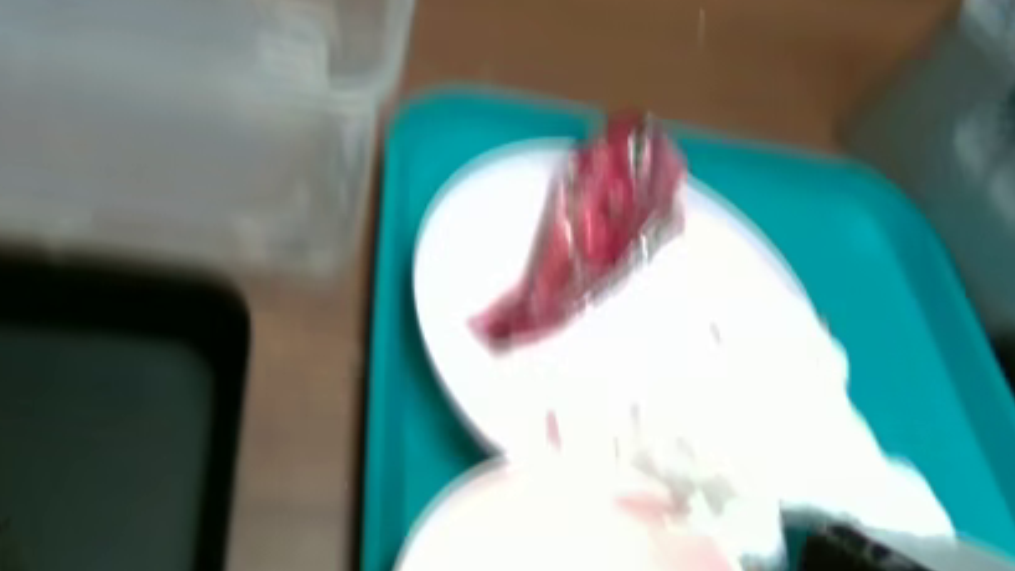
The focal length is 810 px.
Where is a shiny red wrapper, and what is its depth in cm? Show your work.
Position in the image: (611, 217)
Edge pixels: (547, 206), (618, 282)
Span in pixels = √((618 − 547)² + (282 − 206)²) = 104 px
Actual span ≈ 4.6 cm
Distance from the camera = focal length × actual span / span in pixels = 810 × 4.6 / 104 = 35.8 cm
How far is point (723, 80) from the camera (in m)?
0.503
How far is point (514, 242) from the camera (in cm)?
36.2
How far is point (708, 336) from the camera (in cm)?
36.5
